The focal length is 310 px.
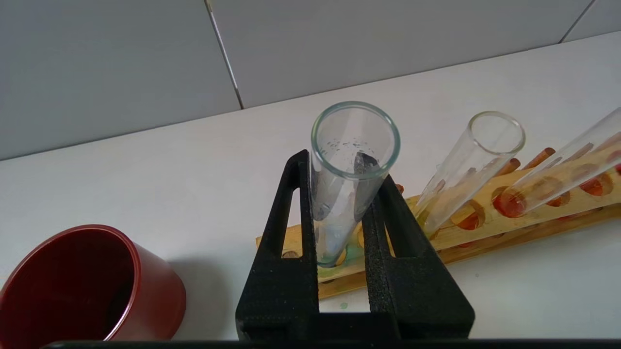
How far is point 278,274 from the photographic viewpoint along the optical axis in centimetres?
7.8

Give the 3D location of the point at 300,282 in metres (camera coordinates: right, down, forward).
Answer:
(-0.002, 0.027, 0.076)

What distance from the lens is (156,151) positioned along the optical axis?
34.3 cm

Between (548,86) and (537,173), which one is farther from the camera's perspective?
(548,86)

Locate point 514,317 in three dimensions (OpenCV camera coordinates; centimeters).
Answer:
(16.3, 11.5, 24.4)

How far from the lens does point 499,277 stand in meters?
0.259

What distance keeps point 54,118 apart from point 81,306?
195 mm

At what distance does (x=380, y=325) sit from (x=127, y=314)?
16.7 cm

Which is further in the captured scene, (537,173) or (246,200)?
(246,200)

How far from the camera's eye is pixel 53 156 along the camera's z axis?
0.347m

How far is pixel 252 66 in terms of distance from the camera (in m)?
0.315

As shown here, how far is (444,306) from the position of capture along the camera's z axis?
6.8 centimetres

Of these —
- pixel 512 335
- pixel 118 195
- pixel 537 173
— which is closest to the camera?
pixel 537 173

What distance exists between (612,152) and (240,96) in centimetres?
30.5

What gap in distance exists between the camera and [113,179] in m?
0.328

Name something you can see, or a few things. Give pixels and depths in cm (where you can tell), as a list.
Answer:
- clear test tube (340, 203)
- dark-red cup (87, 286): 23.3 cm

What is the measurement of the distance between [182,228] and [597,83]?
0.486 m

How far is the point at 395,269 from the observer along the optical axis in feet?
0.254
